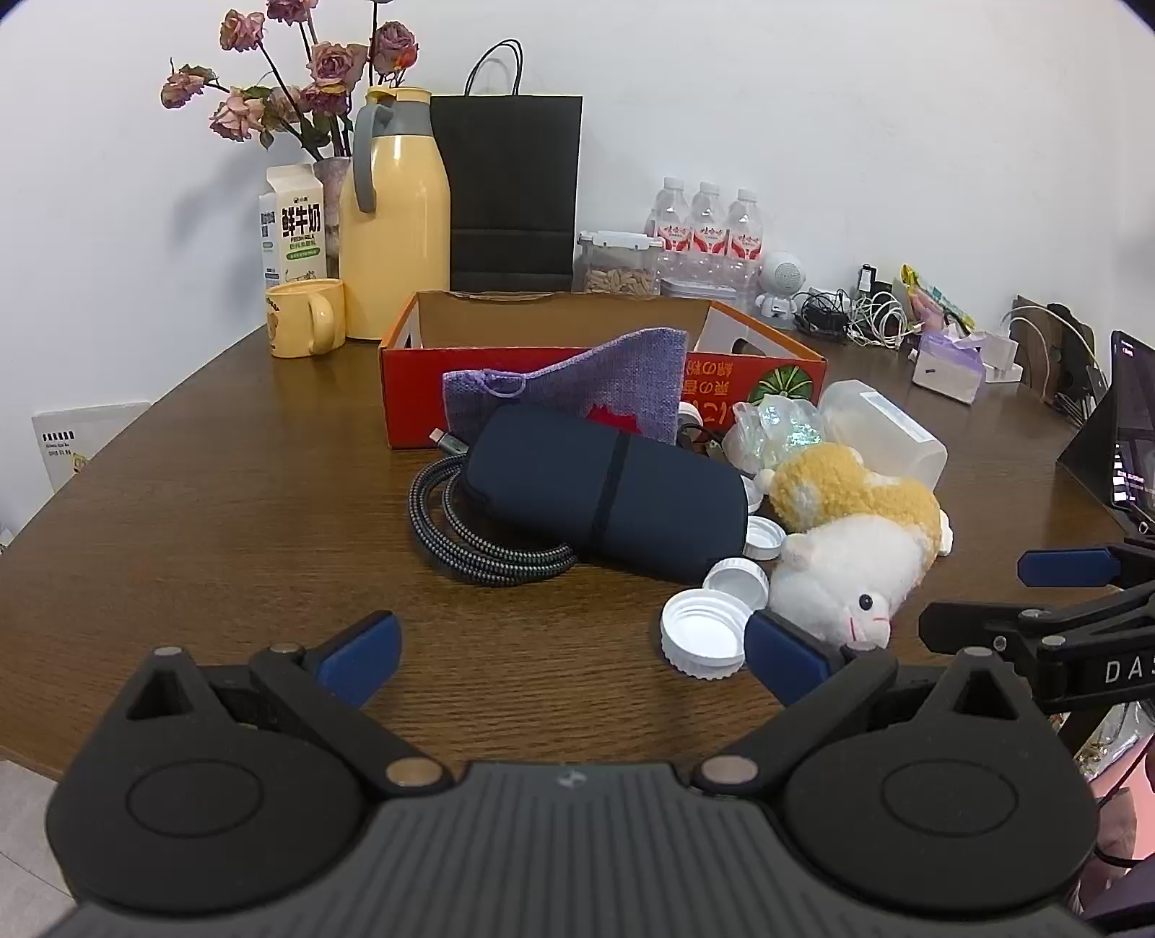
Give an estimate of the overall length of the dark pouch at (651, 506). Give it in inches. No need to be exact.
It's about 6 inches long.
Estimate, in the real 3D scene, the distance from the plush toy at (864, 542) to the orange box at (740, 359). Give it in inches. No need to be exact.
Estimated: 8 inches.
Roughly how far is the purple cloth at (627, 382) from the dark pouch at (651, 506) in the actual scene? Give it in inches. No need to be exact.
Around 4 inches.
